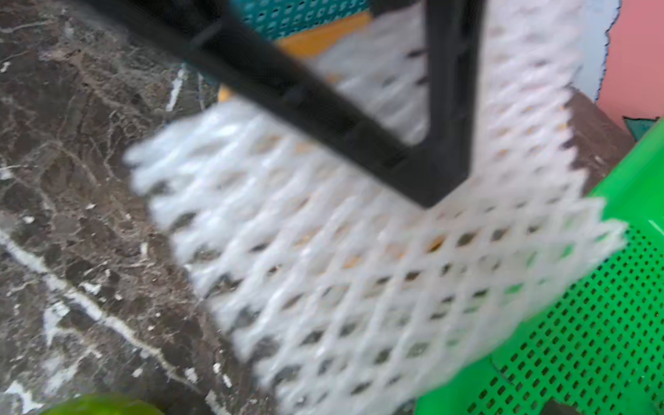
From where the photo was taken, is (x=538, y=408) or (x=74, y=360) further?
(x=538, y=408)

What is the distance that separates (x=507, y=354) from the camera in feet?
0.867

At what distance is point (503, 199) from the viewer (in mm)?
98

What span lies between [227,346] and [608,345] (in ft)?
0.882

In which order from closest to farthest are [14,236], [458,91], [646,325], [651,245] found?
[458,91]
[14,236]
[646,325]
[651,245]

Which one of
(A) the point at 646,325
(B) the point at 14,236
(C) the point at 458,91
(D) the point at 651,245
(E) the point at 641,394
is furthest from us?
(D) the point at 651,245

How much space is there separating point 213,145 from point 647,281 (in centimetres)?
37.8

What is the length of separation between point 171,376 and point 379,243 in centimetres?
18.5

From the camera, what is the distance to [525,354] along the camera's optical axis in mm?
267

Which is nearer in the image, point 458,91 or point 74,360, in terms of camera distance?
point 458,91

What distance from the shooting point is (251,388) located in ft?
0.765

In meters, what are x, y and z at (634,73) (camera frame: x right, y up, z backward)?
(0.329, 0.136, -0.403)

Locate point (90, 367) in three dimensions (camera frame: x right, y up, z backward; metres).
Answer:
(-0.126, -0.078, -0.225)

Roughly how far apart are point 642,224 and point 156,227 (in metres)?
0.402

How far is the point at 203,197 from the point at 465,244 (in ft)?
0.200

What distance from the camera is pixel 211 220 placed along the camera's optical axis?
0.268ft

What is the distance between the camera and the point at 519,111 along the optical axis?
96 millimetres

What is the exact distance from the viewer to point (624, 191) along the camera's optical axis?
22.7cm

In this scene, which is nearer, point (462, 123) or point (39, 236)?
point (462, 123)

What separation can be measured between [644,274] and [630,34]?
239 mm

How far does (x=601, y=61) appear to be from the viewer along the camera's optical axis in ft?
1.385

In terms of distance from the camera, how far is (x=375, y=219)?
0.301ft

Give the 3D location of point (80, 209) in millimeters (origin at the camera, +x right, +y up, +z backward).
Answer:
(-152, -1, -262)
